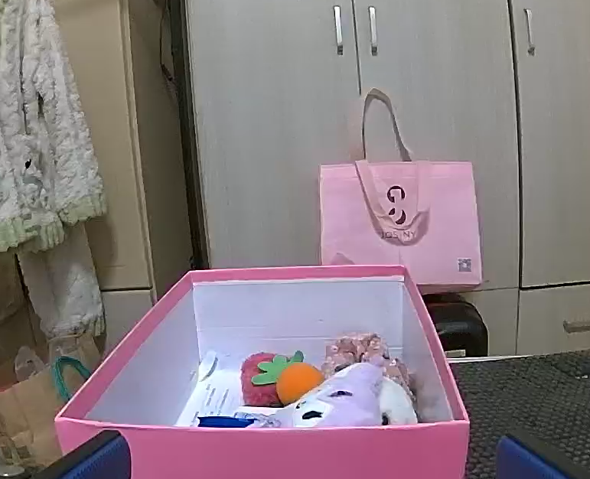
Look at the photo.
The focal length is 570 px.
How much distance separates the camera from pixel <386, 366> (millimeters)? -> 437
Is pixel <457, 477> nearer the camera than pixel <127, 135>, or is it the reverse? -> pixel <457, 477>
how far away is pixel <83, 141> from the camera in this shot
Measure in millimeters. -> 1179
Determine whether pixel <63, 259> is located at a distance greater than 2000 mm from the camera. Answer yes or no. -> no
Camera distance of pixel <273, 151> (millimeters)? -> 1195
